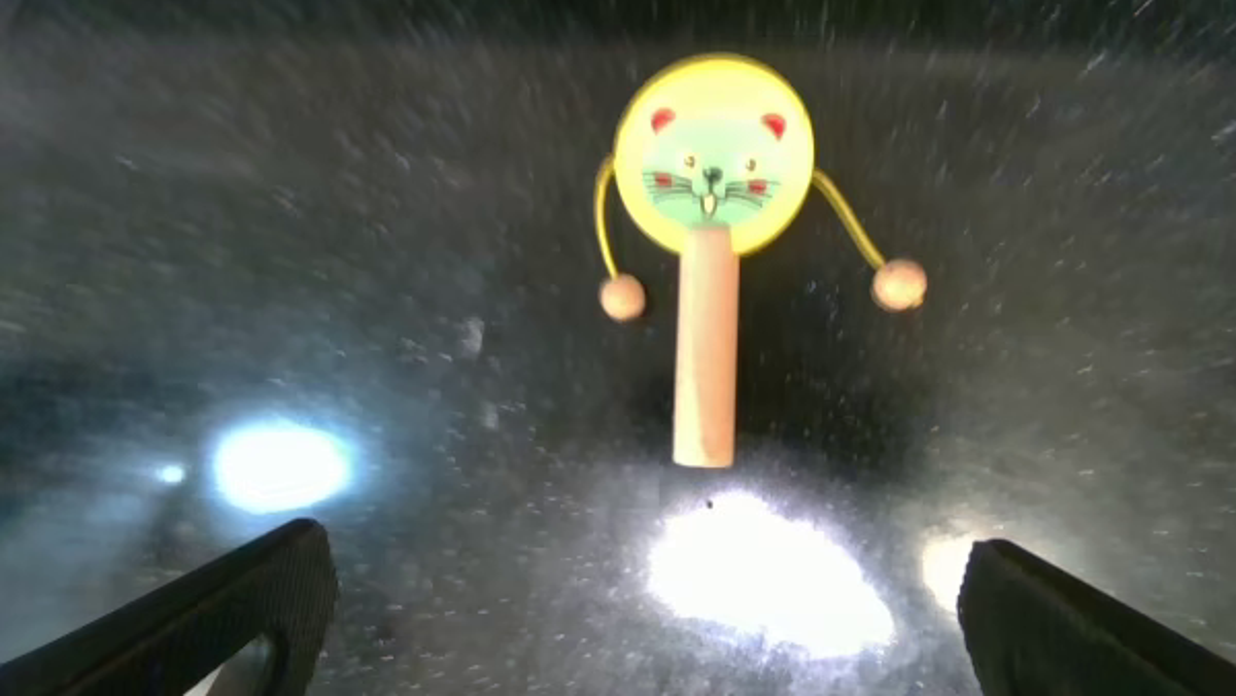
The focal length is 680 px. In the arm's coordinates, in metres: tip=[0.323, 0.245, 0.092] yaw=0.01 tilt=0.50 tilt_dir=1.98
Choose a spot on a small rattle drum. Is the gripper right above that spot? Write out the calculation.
Small rattle drum: pixel (709, 182)
Going straight down, the gripper lands at: (713, 450)
Gap right in the picture ≈ -0.003 m
Gap up in the picture ≈ 0.064 m
Picture right, in the arm's axes = (cos(yaw), sin(yaw)) = (cos(0.01), sin(0.01)) = (1.000, 0.010)
Picture up, in the arm's axes = (-sin(yaw), cos(yaw)) = (-0.010, 1.000)
Move = gap right * picture right + gap up * picture up = -0.003 * (1.000, 0.010) + 0.064 * (-0.010, 1.000) = (-0.004, 0.064) m
Goal = tip + move = (0.323, 0.245) + (-0.004, 0.064) = (0.319, 0.309) m
Length of the move = sqrt((-0.004)^2 + 0.064^2) = 0.064 m
Lined up (within 0.02 m)? 0.064 >= 0.02, so no
